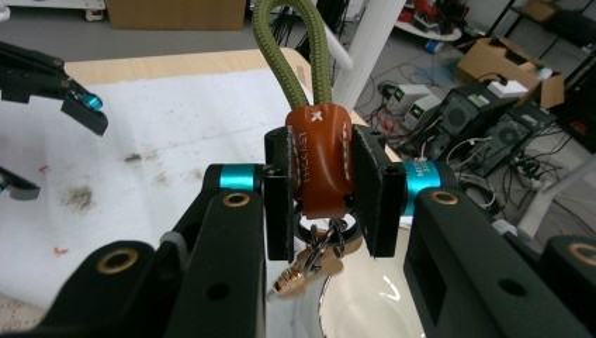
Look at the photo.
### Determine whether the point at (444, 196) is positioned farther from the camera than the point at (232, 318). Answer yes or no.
Yes.

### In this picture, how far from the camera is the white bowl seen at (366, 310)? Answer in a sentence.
It's about 27.0 centimetres away.

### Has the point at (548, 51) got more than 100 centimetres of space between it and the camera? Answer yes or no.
Yes.

